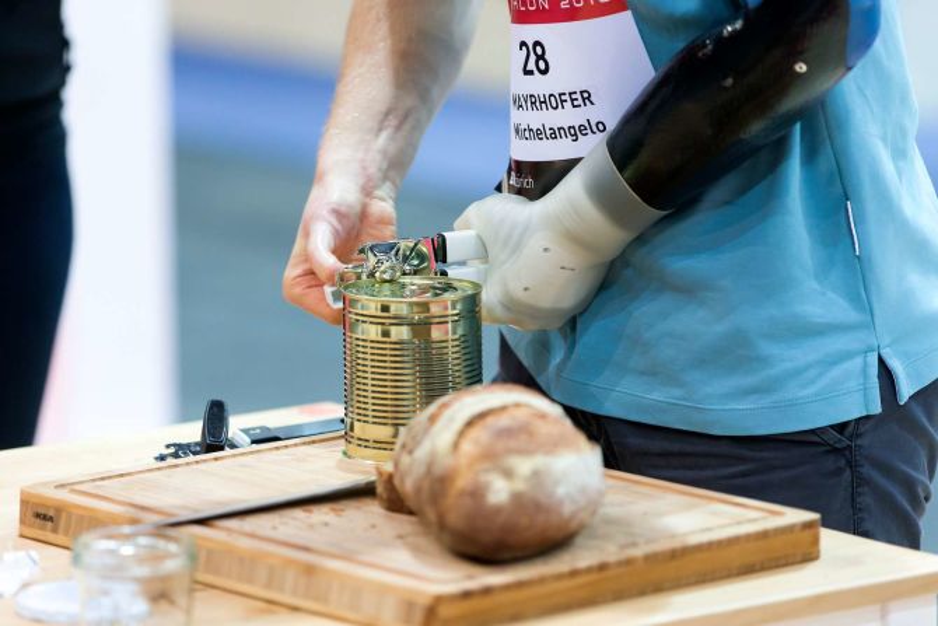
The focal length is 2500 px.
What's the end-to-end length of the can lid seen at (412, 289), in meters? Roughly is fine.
0.1 metres
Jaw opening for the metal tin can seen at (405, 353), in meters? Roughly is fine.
0.1 metres
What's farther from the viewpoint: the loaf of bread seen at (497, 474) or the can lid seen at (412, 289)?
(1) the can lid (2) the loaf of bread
(1)
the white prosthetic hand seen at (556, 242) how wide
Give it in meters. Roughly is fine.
0.1 metres
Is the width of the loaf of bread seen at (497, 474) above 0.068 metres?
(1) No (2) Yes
(2)
